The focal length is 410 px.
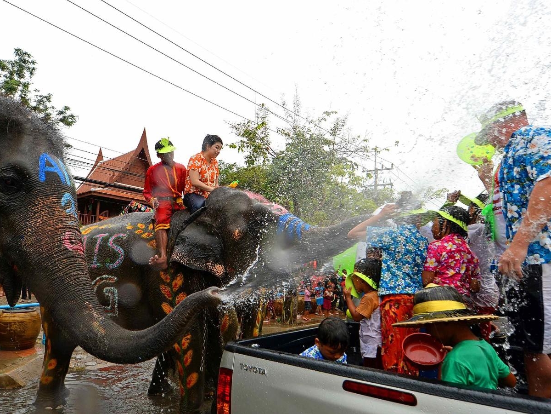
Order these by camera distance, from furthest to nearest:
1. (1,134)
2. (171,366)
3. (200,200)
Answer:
(171,366) > (200,200) > (1,134)

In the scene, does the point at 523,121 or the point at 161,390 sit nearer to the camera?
the point at 523,121

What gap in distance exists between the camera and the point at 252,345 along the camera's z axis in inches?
105

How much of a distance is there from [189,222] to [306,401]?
9.39 ft

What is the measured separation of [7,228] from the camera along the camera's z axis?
2246mm

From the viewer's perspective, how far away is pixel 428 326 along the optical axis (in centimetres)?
238

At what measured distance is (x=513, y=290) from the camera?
246cm

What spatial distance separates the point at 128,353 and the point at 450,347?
183 centimetres

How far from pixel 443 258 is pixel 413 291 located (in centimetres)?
49

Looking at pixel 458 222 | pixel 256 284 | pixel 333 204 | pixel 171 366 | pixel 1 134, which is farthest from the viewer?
pixel 333 204

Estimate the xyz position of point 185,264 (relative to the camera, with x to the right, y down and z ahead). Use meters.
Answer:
(-0.93, 0.58, 4.12)

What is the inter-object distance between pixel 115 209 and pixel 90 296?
22707 mm

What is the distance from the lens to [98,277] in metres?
5.01

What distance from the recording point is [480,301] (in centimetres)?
345

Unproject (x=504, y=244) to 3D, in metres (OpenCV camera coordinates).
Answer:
(1.64, 0.27, 3.08)

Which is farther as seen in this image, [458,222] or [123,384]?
[123,384]

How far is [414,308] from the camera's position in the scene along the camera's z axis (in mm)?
2317

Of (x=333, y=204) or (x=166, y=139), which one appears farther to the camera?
(x=333, y=204)

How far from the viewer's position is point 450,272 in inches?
119

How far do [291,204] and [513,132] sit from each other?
8.96 meters

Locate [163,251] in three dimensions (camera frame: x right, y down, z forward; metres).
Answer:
(-1.23, 0.49, 4.40)

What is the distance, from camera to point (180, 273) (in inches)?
168

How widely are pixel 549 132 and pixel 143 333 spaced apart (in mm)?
2393
